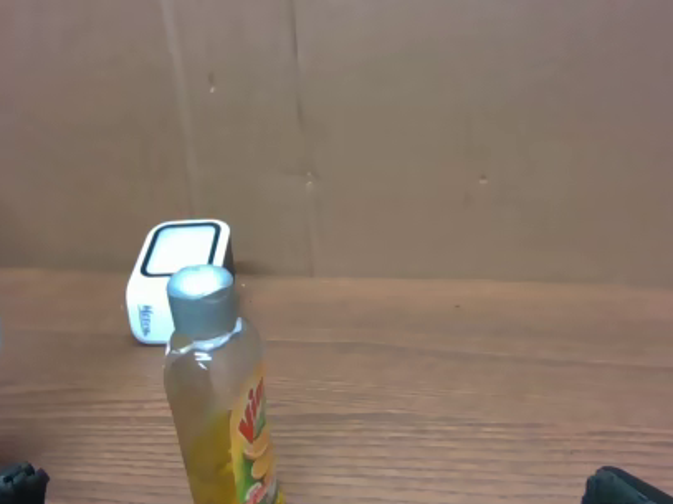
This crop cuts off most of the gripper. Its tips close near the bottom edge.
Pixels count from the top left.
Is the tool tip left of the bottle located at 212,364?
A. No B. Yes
A

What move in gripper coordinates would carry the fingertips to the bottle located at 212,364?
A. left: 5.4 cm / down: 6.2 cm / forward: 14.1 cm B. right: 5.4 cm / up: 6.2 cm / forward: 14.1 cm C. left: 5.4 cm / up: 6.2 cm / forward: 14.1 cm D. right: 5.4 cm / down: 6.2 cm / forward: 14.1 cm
A

